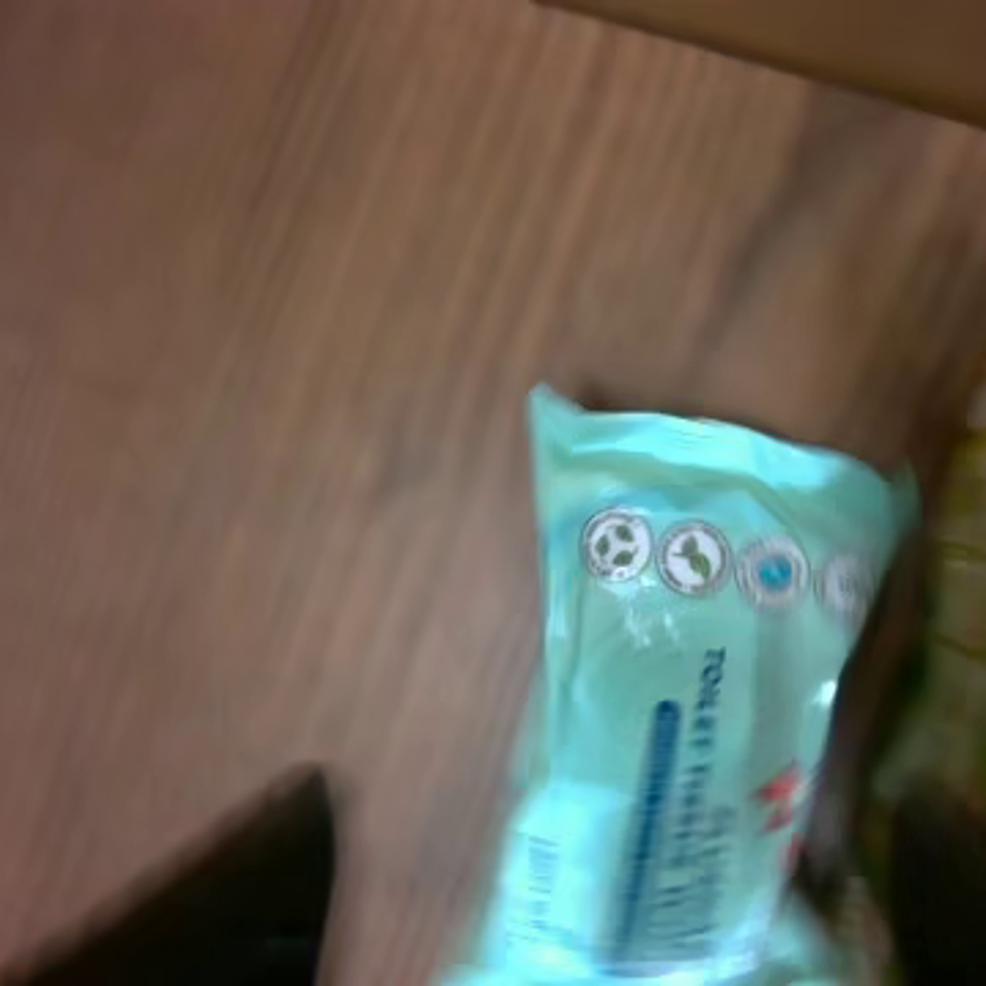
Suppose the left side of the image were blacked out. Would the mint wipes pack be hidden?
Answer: No
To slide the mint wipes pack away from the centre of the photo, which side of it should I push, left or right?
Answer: Left
